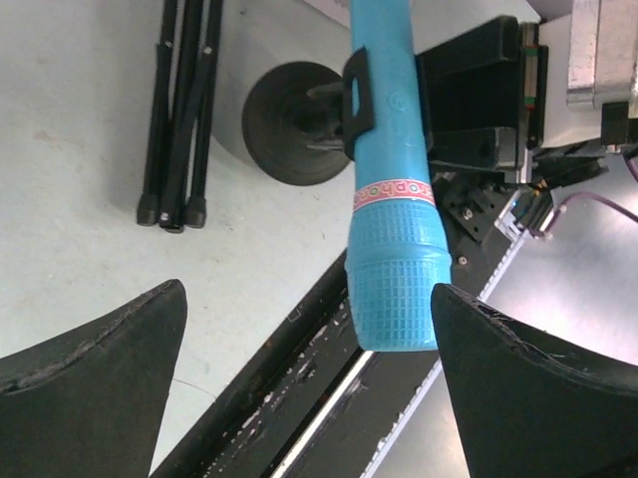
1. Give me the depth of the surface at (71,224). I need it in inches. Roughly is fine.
14 inches
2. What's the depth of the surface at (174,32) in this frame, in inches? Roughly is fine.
15 inches
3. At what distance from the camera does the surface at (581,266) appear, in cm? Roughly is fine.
56 centimeters
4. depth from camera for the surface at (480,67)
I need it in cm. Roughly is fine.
22 centimeters
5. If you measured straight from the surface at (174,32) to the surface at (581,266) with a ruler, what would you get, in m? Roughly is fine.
0.55 meters
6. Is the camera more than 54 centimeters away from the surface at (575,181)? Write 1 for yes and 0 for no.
0
